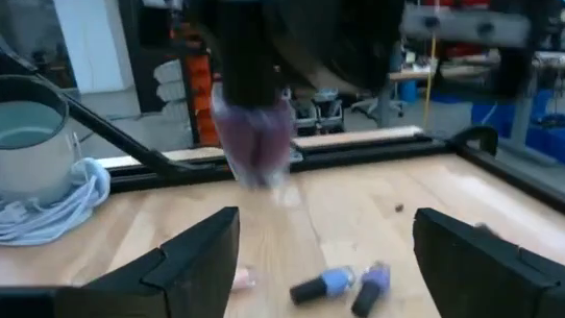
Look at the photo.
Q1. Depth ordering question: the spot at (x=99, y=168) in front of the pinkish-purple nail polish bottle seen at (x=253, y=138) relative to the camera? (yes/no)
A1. No.

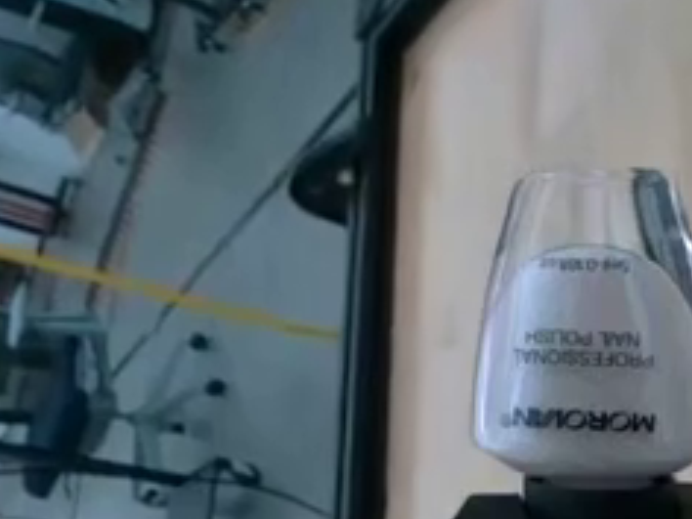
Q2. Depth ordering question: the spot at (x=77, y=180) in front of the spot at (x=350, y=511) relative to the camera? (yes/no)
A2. No.

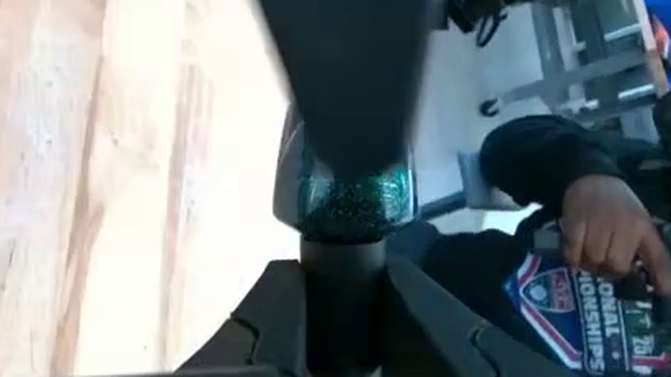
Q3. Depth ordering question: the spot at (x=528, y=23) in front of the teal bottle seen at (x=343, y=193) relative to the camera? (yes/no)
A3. No.

